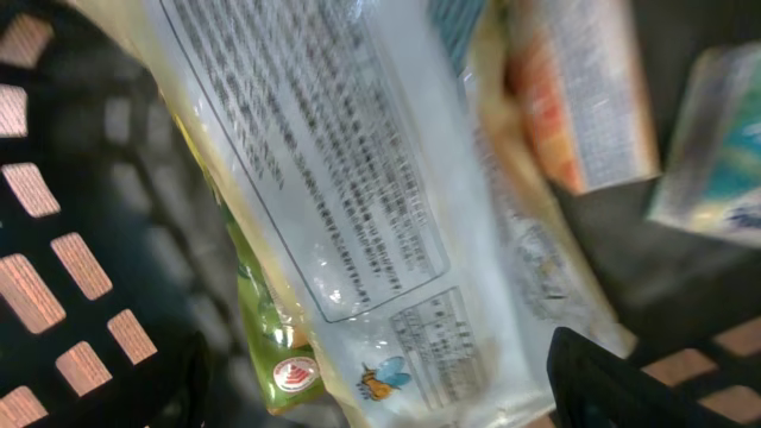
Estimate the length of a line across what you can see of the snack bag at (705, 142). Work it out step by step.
Actual size ≈ 7.4 cm
Endpoints: (705, 54), (705, 233)
Size in the image = 233 − 54 = 179 px
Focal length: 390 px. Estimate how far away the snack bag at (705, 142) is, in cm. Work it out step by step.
Distance = focal length × actual size ÷ size in the image = 390 × 7.4 ÷ 179 = 16.1 cm
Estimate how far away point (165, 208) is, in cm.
16.7
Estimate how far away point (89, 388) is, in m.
0.129
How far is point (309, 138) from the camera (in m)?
0.084
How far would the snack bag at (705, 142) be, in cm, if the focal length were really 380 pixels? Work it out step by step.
Distance = focal length × actual size ÷ size in the image = 380 × 7.4 ÷ 179 = 15.7 cm
